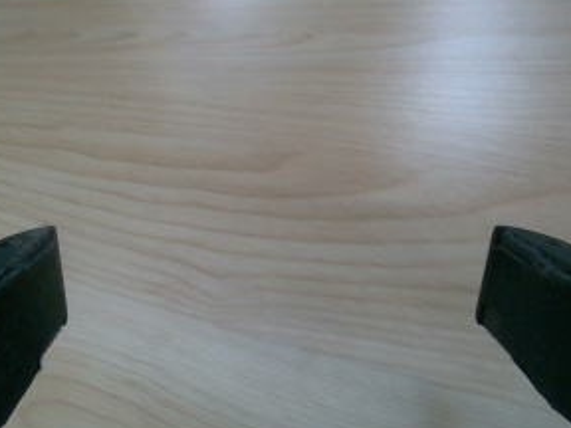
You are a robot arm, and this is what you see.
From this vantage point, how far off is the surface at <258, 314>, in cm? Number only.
14.5
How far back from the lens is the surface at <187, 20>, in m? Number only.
0.281
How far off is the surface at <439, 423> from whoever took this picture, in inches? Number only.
4.8
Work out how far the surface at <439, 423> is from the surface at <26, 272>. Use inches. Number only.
4.3
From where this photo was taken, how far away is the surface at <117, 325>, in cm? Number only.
14.5
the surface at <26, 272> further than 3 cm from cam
Yes
